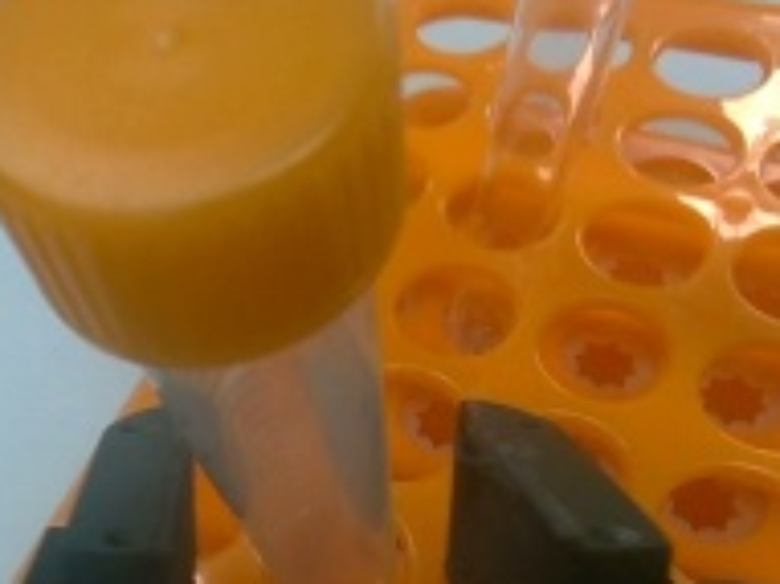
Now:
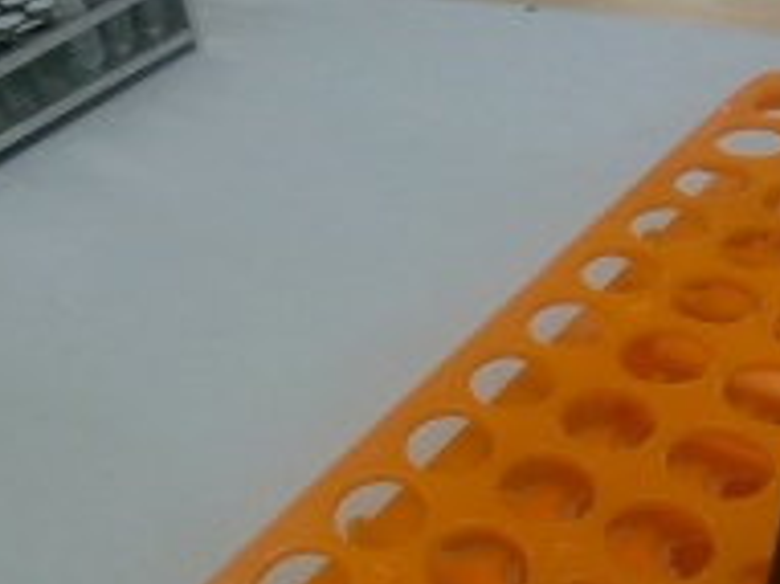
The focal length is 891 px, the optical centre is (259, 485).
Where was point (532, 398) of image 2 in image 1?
out of view
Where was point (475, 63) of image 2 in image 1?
out of view
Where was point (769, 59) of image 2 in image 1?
out of view
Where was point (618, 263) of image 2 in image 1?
hidden
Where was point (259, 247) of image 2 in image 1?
out of view
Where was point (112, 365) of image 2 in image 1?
out of view
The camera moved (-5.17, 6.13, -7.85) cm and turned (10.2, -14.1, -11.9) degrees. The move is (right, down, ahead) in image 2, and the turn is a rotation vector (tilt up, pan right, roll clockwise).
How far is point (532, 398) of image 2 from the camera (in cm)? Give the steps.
Match in image 1: out of view, so can't triangulate
Depth by eye ≈ 18.7 cm
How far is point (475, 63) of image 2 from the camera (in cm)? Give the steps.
Match in image 1: out of view, so can't triangulate
Depth by eye ≈ 40.5 cm
